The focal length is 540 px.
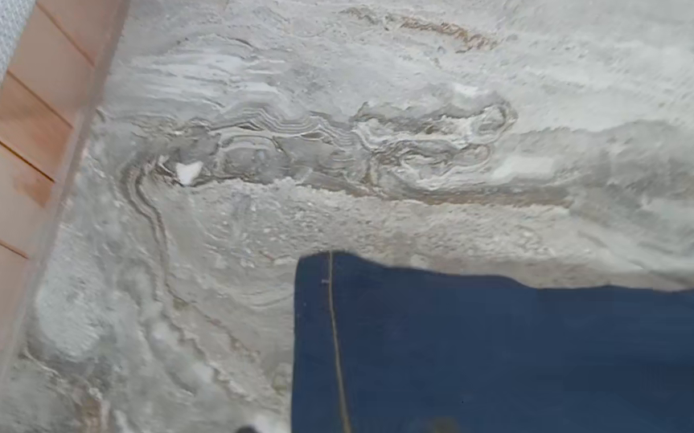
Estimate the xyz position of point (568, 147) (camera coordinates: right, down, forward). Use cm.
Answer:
(13.0, -3.9, 31.5)

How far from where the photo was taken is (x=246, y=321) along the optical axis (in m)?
0.329

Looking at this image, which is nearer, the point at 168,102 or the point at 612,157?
the point at 612,157

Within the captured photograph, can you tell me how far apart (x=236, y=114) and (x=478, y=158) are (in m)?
0.180

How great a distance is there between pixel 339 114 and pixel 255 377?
6.52 inches

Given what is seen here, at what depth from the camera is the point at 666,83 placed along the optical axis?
314 mm

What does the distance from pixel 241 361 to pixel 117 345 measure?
3.42 inches

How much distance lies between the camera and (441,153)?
0.336 meters

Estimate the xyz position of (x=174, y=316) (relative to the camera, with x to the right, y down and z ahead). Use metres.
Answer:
(-0.107, 0.056, 0.344)

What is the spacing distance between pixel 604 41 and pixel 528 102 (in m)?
0.063

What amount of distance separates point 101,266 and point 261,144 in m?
0.133

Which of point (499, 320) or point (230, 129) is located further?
point (230, 129)

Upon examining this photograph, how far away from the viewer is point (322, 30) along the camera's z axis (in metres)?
0.407

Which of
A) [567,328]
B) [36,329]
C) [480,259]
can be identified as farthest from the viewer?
[36,329]

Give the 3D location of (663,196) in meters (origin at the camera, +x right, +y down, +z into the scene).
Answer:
(0.168, -0.011, 0.290)

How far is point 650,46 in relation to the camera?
1.068ft

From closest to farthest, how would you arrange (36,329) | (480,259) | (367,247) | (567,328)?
(567,328) < (480,259) < (367,247) < (36,329)

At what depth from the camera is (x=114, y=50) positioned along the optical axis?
0.467 m

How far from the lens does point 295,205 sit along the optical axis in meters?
0.351

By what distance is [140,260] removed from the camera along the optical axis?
0.368 metres

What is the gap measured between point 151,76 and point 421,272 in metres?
0.280

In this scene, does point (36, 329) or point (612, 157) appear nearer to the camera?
point (612, 157)

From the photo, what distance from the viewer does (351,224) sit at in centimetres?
33.4
